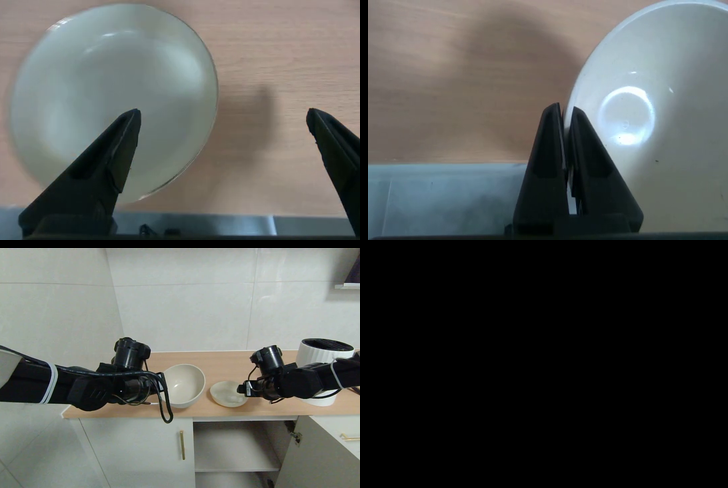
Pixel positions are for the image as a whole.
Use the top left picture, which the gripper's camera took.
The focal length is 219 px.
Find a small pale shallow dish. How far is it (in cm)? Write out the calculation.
Location: (110, 100)
Opposite edges: (15, 80), (214, 120)
Size in the image = sqrt((214 - 15)**2 + (120 - 80)**2) = 203 px
True size ~ 16.5 cm
Depth = focal length * true size / size in the image = 219 * 16.5 / 203 = 17.8 cm
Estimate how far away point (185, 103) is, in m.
0.169
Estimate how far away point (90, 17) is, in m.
0.176
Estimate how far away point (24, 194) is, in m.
0.150
